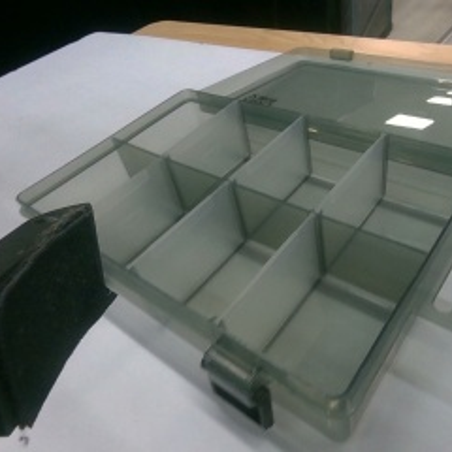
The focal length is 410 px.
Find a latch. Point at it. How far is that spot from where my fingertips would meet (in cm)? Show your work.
Where the fingertips would meet: at (301, 249), depth ≈ 11.2 cm
Latch: at (238, 383), depth ≈ 13.5 cm
Ahead = object depth - fingertip depth = 13.5 - 11.2 = 2.3 cm
Right of the fingertips ≈ -1.9 cm
Down from the fingertips ≈ 4.6 cm
Distance = √(ahead² + right² + down²) = √(2.3² + (-1.9)² + 4.6²) = 5.5 cm
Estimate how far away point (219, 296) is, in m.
0.20
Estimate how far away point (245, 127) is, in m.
0.26
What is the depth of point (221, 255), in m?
0.21
